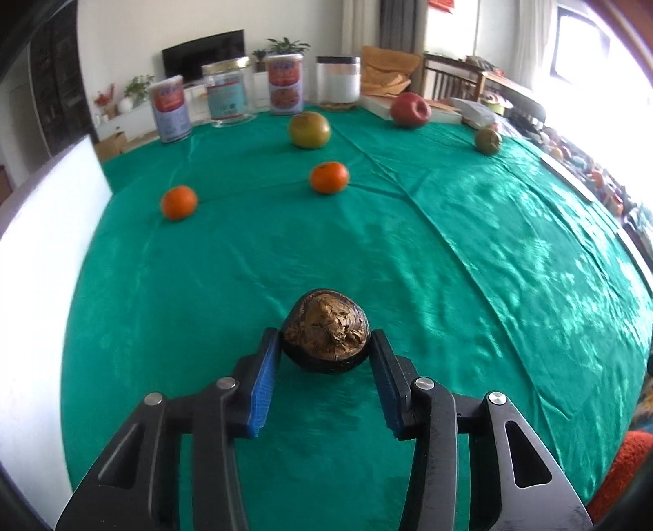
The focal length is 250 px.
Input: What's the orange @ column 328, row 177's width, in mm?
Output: I'd say 36 mm.
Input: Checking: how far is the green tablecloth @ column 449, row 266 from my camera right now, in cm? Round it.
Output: It's 17 cm away.
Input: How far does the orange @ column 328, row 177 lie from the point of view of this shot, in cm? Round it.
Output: It's 21 cm away.
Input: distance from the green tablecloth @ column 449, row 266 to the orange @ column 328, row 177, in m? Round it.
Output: roughly 0.13 m
